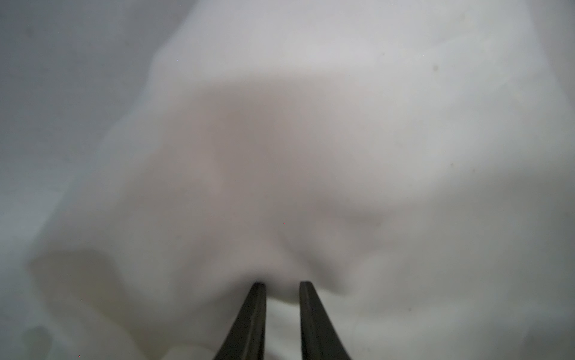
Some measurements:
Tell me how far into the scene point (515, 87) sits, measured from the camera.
9.5cm
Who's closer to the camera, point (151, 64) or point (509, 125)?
point (151, 64)
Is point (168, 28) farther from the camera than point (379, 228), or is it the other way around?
point (379, 228)
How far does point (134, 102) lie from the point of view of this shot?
7.1cm
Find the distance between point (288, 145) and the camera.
8.4cm
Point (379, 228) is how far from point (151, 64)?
11.6cm
